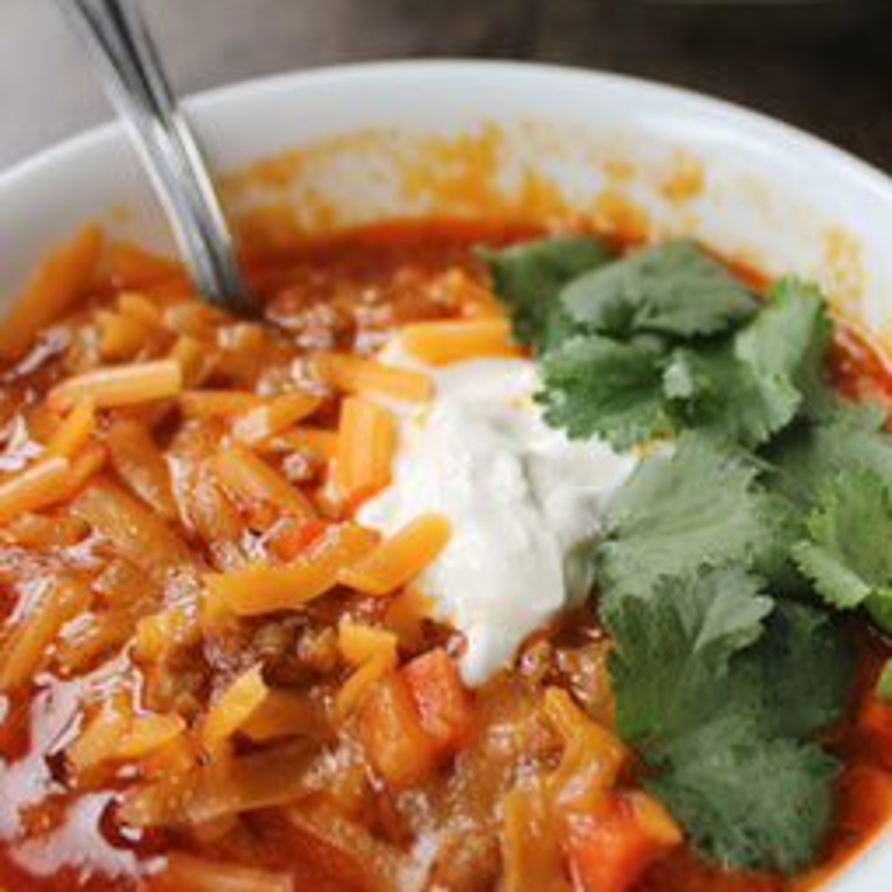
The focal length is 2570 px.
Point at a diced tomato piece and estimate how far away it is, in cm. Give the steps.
Pixel: (418, 718)
Edge pixels: (386, 781), (446, 652)
Span in the image = √((446 − 386)² + (781 − 652)²) = 142 px
True span ≈ 1.8 cm
Distance = focal length × true span / span in the image = 2570 × 1.8 / 142 = 32.6 cm
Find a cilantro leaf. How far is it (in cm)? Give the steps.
Pixel: (732, 711)
Edge pixels: (683, 582), (788, 869)
Span in the image = √((788 − 683)² + (869 − 582)²) = 306 px
True span ≈ 3.8 cm
Distance = focal length × true span / span in the image = 2570 × 3.8 / 306 = 31.9 cm
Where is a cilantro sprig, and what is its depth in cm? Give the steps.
Pixel: (732, 526)
Edge pixels: (648, 246), (809, 862)
Span in the image = √((809 − 648)² + (862 − 246)²) = 637 px
True span ≈ 8.4 cm
Distance = focal length × true span / span in the image = 2570 × 8.4 / 637 = 33.9 cm
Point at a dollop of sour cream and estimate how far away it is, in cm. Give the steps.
Pixel: (498, 505)
Edge pixels: (470, 362), (512, 659)
Span in the image = √((512 − 470)² + (659 − 362)²) = 300 px
True span ≈ 4.1 cm
Distance = focal length × true span / span in the image = 2570 × 4.1 / 300 = 35.1 cm
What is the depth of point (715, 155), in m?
0.39
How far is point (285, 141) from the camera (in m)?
0.40
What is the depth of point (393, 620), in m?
0.34
